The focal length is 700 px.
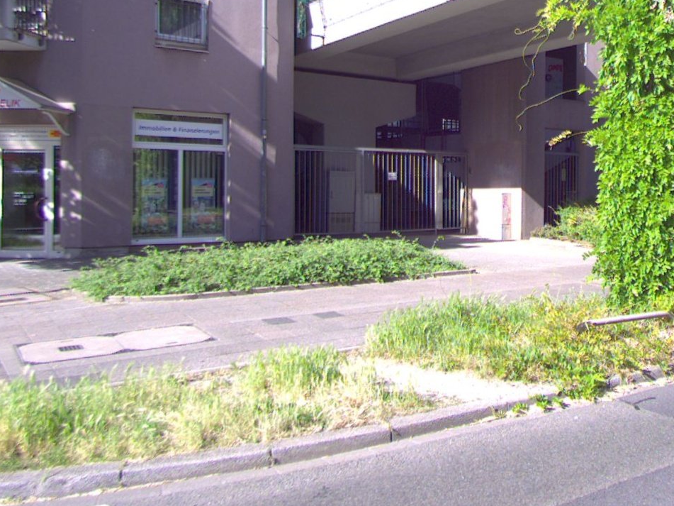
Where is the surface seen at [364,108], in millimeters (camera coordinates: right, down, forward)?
(766, -3785, 19159)

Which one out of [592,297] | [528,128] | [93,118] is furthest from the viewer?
[528,128]

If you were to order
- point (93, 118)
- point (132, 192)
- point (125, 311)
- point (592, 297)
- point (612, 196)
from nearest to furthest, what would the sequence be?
point (612, 196), point (592, 297), point (125, 311), point (93, 118), point (132, 192)

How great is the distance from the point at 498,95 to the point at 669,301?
38.0 ft

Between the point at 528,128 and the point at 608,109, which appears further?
the point at 528,128

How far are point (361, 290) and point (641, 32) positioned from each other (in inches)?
186

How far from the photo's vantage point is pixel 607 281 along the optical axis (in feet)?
24.1

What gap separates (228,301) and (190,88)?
739cm

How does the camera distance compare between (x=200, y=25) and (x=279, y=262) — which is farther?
(x=200, y=25)

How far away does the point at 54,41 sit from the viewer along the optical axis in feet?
46.0

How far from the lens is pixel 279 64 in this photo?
15.8m

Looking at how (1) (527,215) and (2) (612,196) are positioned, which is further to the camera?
(1) (527,215)

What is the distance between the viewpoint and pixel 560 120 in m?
17.3

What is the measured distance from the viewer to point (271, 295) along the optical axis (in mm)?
9258

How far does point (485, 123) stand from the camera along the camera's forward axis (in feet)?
59.1

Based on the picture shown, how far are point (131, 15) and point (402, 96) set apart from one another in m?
7.90

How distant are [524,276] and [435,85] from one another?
14.5 m

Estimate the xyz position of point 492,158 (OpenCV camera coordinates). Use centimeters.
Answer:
(405, -233, 1782)

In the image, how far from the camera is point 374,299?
8894 mm

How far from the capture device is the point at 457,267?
436 inches

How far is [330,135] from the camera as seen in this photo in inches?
738

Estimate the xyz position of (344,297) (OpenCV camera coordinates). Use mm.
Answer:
(114, 527, 9107)

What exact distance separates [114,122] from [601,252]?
10159mm
